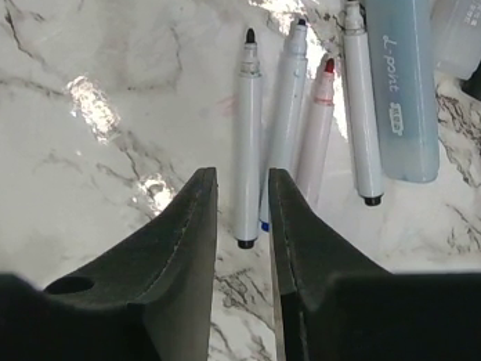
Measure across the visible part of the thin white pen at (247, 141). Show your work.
Real size ~ 8.9 cm
Endpoints: (246, 248), (250, 28)
Size in the image = sqrt((250 - 246)**2 + (248 - 28)**2) = 220 px
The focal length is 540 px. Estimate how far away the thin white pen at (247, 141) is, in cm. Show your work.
Depth = focal length * real size / size in the image = 540 * 8.9 / 220 = 21.8 cm
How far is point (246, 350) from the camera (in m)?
0.243
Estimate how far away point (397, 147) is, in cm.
20.8
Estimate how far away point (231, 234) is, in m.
0.227
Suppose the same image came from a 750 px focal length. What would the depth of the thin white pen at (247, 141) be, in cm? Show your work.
Depth = focal length * real size / size in the image = 750 * 8.9 / 220 = 30.3 cm
